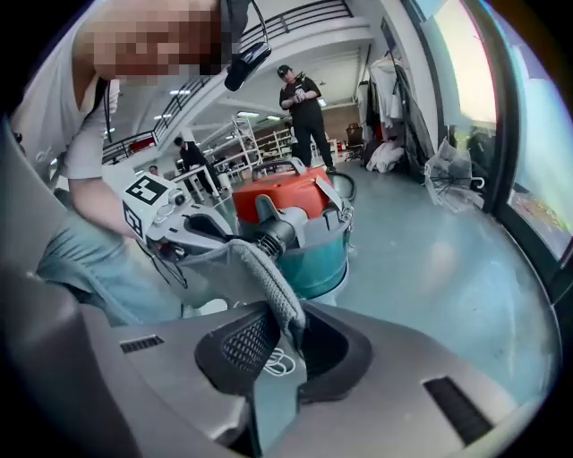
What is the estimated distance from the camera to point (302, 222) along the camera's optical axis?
0.875ft

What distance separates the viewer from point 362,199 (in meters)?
1.055

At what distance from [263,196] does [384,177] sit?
174.2 centimetres

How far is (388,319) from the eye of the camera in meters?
0.343

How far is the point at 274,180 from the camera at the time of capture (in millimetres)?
306

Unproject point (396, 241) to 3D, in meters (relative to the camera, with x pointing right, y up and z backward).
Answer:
(0.578, -0.051, -0.596)

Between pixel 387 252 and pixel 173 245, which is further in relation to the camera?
pixel 387 252

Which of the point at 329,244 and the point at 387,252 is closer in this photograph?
the point at 329,244

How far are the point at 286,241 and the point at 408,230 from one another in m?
0.811

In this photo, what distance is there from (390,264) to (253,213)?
24.10 inches

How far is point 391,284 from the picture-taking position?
1.440 feet

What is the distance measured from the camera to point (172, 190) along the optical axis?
18.4 cm

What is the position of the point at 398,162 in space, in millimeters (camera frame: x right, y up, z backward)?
(1405, 874, -1287)

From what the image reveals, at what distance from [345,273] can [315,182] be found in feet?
1.221

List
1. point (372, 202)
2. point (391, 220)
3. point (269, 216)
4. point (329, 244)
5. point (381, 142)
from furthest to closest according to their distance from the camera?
point (381, 142) → point (372, 202) → point (391, 220) → point (329, 244) → point (269, 216)

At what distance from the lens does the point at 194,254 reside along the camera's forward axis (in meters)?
0.184

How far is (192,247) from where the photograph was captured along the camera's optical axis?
0.175 m
